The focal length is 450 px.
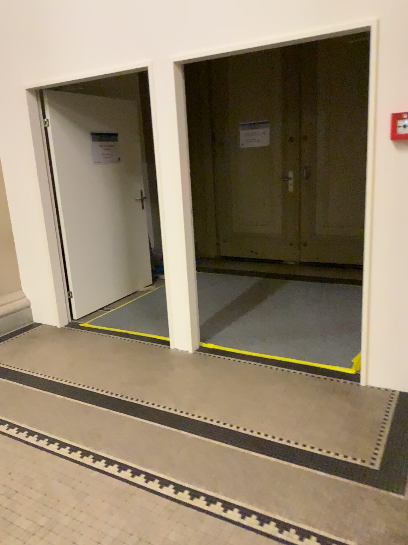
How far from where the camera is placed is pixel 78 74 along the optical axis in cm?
327

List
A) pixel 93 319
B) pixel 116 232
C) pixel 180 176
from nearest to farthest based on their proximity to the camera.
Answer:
pixel 180 176, pixel 93 319, pixel 116 232

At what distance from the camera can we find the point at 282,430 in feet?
7.66

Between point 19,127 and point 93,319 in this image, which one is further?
point 93,319

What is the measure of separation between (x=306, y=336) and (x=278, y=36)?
2082 mm

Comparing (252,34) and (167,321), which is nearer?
(252,34)

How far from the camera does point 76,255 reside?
13.5 feet

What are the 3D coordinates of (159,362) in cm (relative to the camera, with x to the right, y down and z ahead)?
(-31, 68, 322)

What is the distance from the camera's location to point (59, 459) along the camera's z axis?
222 centimetres

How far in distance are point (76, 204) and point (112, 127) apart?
0.91 meters

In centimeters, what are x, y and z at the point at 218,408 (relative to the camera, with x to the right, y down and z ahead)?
(9, 81, 256)

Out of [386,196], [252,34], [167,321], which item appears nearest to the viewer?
[386,196]

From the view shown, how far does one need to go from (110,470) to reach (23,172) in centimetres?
269

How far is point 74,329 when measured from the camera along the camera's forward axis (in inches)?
155

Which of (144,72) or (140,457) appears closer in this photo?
(140,457)

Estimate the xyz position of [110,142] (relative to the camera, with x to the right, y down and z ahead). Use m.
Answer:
(-0.91, -1.22, 4.43)

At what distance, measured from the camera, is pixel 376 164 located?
2.40 metres

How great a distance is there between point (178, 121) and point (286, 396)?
1.87 metres

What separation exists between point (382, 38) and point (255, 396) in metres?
2.05

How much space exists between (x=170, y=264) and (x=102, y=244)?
1.43 meters

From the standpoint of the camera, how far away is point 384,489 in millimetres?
1896

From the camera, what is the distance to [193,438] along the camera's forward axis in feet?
7.58

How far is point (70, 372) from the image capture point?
3139 millimetres
